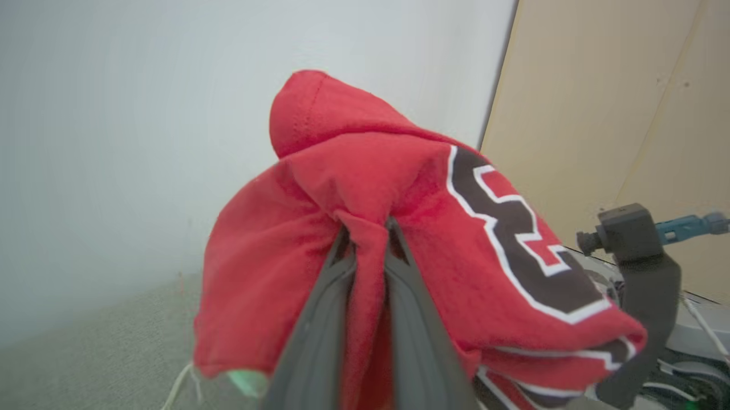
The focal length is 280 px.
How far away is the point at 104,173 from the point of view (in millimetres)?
323

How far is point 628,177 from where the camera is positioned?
2.036 ft

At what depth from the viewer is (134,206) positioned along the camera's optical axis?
0.356 metres

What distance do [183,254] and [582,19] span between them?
3.030ft

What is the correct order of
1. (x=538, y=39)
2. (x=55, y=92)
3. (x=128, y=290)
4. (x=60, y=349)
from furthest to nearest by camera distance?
(x=538, y=39) > (x=128, y=290) > (x=55, y=92) > (x=60, y=349)

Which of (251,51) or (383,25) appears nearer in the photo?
(251,51)

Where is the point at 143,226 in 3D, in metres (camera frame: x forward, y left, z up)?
(0.370, 0.293, -0.039)

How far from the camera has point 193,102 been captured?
379 mm

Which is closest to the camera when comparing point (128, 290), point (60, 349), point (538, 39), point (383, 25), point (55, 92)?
point (60, 349)

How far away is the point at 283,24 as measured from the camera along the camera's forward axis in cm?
42.5

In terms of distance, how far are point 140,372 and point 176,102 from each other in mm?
312

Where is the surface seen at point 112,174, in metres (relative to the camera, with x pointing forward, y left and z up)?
(0.330, 0.302, 0.028)

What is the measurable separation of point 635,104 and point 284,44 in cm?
73.3

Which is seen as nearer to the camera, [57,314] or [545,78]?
[57,314]

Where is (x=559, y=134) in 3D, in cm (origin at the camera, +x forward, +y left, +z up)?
(69.4, -50.0, 16.0)

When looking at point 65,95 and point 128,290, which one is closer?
point 65,95

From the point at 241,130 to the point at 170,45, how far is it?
0.460 ft

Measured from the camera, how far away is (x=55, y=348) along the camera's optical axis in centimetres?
22.6

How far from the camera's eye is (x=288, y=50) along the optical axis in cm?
44.7

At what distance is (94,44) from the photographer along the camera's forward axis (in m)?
0.285

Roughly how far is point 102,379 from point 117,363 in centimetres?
1.7

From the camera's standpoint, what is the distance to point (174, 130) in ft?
1.218

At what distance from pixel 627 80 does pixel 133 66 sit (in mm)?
888
